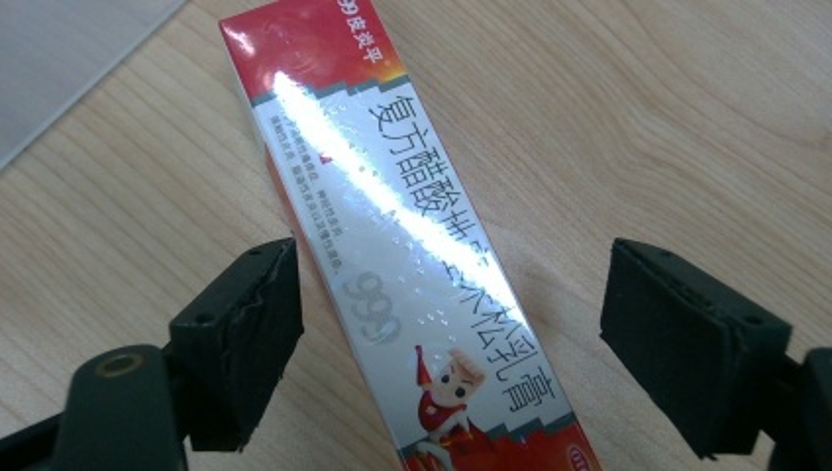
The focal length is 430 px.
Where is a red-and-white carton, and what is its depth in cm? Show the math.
Position in the image: (413, 256)
Opposite edges: (327, 287), (474, 214)
Apparent size = √((474 - 327)² + (287 - 214)²) = 164 px
Actual size ≈ 3.9 cm
Depth = focal length · actual size / apparent size = 430 · 3.9 / 164 = 10.2 cm
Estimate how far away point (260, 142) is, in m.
0.12
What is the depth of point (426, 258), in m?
0.10
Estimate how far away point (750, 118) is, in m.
0.14
